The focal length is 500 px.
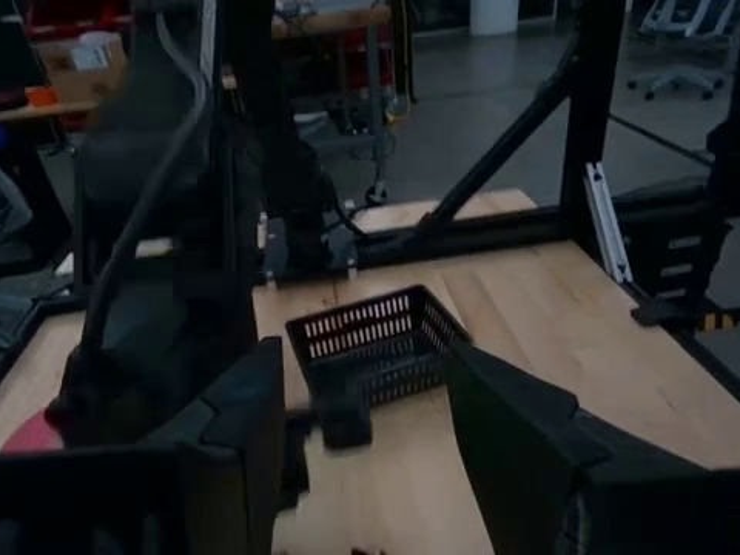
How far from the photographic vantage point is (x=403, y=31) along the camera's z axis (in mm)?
3788

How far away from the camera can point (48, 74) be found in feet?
7.401

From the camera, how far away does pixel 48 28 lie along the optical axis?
10.774ft

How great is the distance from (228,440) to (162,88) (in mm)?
234

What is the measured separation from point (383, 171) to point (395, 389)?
2.632 m

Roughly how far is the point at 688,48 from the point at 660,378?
526.9 cm

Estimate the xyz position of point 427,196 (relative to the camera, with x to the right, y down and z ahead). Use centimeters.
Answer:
(31.4, -44.4, 276.9)

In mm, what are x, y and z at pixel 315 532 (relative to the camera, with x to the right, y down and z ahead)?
(-41, 190, 367)

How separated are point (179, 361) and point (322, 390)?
1.024ft

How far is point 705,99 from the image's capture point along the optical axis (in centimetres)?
378.1

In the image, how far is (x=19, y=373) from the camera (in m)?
0.550

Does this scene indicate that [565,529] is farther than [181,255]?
No

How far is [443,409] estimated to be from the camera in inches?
18.13

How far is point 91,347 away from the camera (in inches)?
6.91

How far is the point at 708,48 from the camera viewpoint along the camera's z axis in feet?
14.562

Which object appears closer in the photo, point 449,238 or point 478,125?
point 449,238

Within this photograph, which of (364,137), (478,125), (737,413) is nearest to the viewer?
(737,413)

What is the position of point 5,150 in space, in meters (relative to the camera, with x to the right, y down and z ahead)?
(-1.789, -0.624, 2.355)

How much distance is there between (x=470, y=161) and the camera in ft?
10.313

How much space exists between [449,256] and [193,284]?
50.8 centimetres

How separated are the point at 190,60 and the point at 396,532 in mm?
337

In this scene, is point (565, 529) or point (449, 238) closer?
point (565, 529)

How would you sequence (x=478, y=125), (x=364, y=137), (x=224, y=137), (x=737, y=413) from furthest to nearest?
(x=478, y=125) > (x=364, y=137) > (x=737, y=413) > (x=224, y=137)
